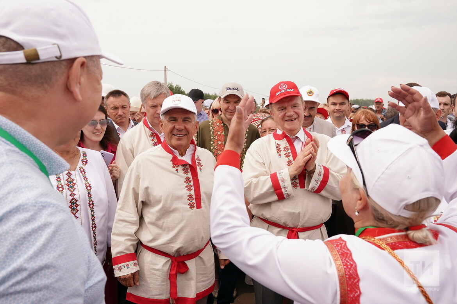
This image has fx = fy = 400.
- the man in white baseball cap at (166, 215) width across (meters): 0.42
